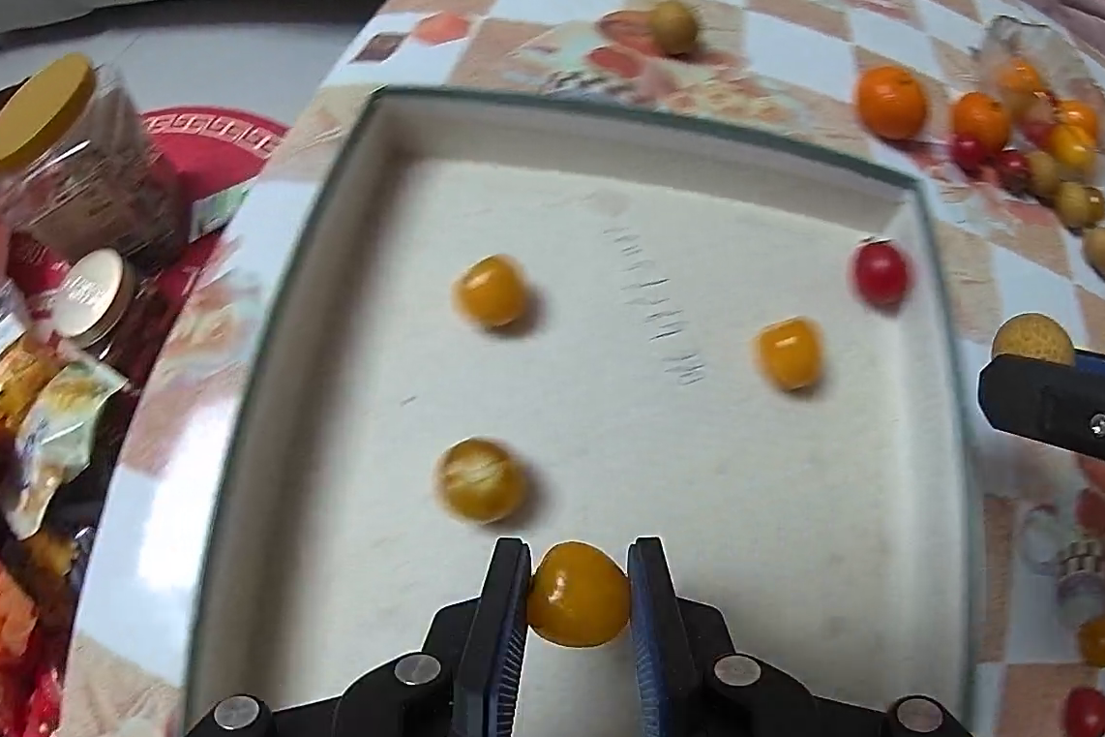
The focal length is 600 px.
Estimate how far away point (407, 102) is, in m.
0.19
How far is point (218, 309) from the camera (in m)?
0.19
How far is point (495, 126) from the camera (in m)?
0.20
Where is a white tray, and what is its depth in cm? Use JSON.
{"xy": [818, 516], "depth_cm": 17.5}
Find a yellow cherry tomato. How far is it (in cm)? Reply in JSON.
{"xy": [576, 603], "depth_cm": 11.0}
